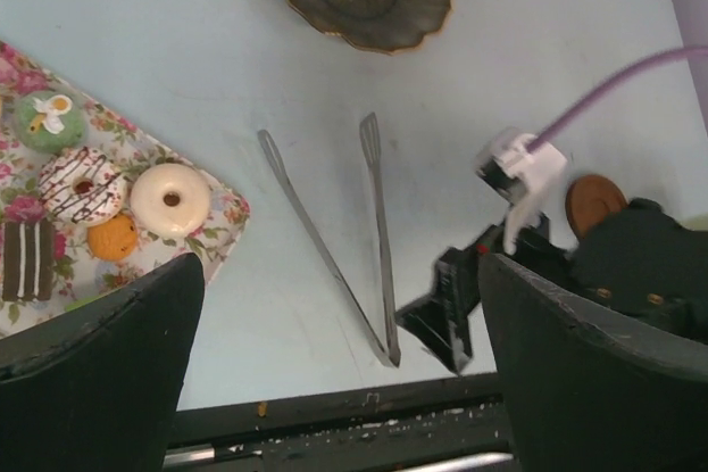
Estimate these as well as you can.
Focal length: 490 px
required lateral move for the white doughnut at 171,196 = Left.
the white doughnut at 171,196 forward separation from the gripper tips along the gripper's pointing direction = 20.9 centimeters.
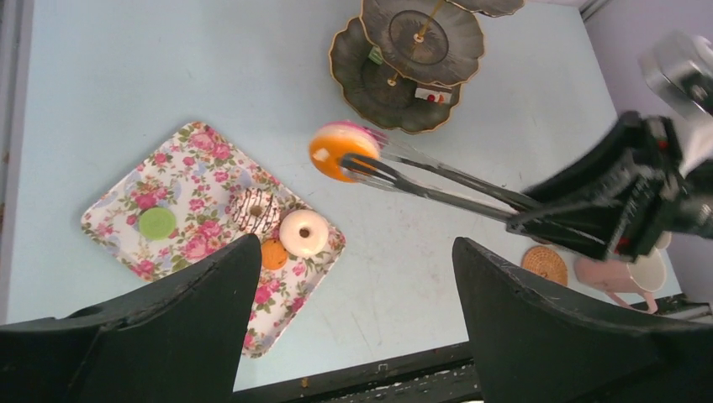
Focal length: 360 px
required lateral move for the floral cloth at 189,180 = Left.
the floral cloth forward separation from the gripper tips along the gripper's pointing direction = 27.1 centimeters.
